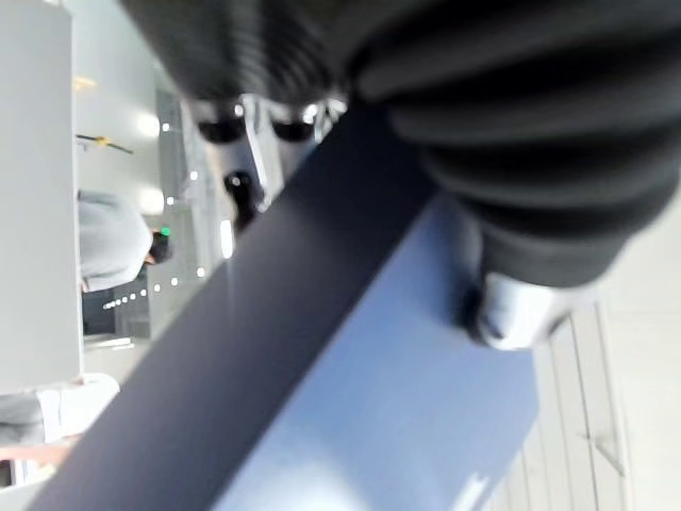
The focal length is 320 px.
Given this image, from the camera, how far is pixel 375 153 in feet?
0.273

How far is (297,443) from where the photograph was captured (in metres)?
0.072

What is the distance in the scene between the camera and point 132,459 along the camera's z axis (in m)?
0.077

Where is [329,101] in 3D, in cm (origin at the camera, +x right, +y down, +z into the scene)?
(-0.4, -3.4, 6.9)

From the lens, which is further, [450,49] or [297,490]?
[297,490]

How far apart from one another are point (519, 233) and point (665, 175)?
2.5cm

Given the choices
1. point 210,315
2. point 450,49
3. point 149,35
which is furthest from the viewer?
point 210,315

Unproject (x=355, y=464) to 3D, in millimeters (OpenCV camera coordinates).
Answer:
(2, 55, 88)

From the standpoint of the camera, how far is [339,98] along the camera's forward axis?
6.6 cm

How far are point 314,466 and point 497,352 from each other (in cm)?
7.5

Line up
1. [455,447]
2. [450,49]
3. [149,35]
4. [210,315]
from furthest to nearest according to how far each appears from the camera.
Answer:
1. [455,447]
2. [210,315]
3. [149,35]
4. [450,49]

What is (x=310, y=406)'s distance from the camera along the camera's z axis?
72mm

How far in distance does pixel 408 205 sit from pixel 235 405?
6.0 centimetres

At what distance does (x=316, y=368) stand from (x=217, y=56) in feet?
0.215

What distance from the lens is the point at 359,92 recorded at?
61 mm

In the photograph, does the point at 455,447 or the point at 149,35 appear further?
the point at 455,447

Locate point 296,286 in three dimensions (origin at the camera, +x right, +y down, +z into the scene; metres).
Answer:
(-0.013, 0.006, 0.081)

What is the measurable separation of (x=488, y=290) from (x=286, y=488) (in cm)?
6.9

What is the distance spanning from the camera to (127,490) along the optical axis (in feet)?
0.240

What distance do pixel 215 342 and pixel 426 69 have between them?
0.247 ft

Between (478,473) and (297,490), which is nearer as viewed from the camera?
(297,490)

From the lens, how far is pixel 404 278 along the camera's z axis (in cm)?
7.9

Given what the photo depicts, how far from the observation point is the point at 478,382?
114 mm
